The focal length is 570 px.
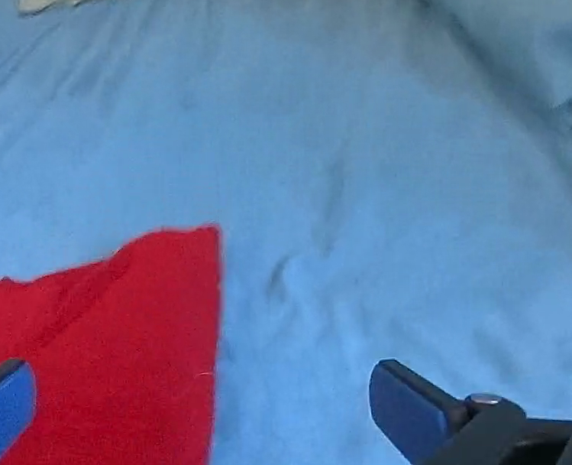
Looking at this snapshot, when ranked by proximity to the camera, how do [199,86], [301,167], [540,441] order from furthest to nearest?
[199,86] → [301,167] → [540,441]

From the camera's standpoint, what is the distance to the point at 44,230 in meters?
0.532

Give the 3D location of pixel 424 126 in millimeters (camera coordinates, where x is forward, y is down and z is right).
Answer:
(644, -123, 163)

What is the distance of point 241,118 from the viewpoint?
70.7 cm

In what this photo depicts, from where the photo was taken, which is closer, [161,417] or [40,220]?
[161,417]

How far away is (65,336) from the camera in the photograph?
0.380m

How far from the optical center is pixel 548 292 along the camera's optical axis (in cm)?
42.7

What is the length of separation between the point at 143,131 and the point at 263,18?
19.01 inches

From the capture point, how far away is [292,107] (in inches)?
28.31

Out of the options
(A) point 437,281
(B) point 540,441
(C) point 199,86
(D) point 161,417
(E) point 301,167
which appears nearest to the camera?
(B) point 540,441

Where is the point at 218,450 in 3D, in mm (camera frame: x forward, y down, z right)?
(330, 133, -39)

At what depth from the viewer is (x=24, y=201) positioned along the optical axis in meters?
0.580

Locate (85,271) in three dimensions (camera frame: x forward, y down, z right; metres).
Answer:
(0.446, 0.032, -0.164)

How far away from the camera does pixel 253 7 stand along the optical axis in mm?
1137

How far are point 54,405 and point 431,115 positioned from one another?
0.526m

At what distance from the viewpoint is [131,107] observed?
0.766m

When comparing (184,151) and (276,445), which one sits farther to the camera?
(184,151)

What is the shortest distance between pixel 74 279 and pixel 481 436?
40.9cm

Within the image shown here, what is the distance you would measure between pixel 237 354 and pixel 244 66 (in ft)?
1.884

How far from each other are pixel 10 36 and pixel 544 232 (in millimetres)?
1217

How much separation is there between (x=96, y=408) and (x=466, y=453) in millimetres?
306

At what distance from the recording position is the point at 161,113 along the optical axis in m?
0.738

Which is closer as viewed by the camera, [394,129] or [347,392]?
[347,392]
